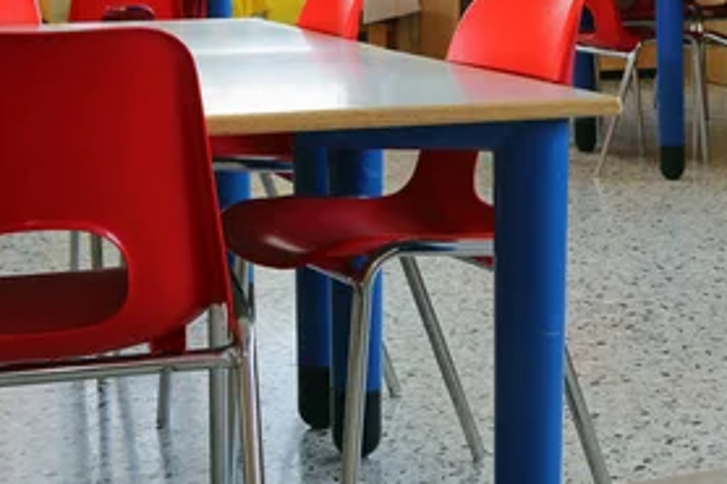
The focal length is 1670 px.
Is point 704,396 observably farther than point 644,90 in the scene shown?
No

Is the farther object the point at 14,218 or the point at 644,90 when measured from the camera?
the point at 644,90

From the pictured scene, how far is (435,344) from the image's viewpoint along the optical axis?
8.29ft

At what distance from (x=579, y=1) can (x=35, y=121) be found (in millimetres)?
872

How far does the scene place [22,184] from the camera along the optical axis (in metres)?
1.63

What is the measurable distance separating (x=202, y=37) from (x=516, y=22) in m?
0.66

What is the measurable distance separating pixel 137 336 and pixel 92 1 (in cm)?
285

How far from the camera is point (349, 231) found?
2253 millimetres

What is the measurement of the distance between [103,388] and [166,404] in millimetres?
263

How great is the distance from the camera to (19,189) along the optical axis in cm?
163

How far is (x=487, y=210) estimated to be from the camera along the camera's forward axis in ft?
7.65

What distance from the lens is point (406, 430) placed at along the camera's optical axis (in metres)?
2.77

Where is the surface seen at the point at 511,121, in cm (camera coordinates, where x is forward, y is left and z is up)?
(183, -16, 13)

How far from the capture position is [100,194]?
5.38 feet

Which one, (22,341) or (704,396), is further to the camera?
(704,396)

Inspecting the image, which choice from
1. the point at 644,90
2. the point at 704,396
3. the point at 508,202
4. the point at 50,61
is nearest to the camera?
the point at 50,61

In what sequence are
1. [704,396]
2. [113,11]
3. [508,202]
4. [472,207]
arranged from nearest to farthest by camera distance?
[508,202] < [472,207] < [704,396] < [113,11]

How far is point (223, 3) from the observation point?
4.86 m

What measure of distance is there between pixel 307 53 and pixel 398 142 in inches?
25.4

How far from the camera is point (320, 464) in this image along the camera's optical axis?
261cm

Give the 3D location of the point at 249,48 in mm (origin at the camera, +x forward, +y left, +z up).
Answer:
(2551, 172, 293)

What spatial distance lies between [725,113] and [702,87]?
1.01 metres

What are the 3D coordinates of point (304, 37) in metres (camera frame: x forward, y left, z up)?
(2.79, 0.10, 0.34)
